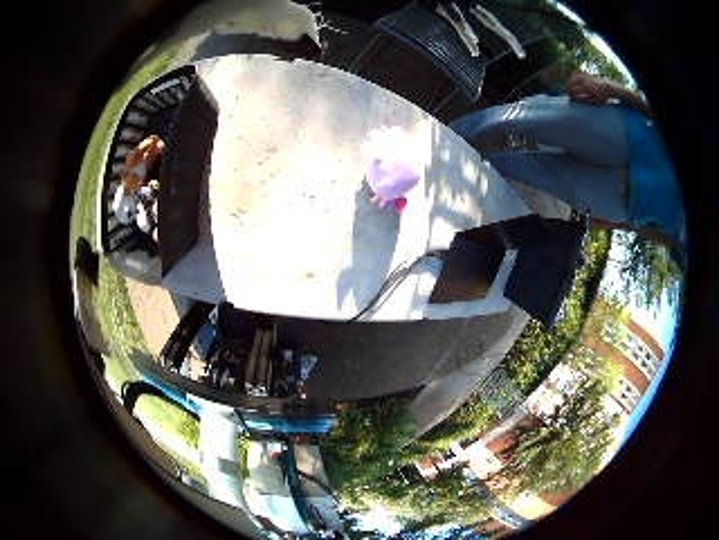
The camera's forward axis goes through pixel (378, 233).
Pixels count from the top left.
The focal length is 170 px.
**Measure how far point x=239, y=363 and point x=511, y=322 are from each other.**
342.1 cm

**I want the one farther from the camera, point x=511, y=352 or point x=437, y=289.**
point x=511, y=352

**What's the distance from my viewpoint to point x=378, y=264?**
42.3 cm

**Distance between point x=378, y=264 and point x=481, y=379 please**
431.6 cm

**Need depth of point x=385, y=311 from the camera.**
48.9 cm

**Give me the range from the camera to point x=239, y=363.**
37.1 cm

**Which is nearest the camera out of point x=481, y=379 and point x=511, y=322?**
point x=511, y=322

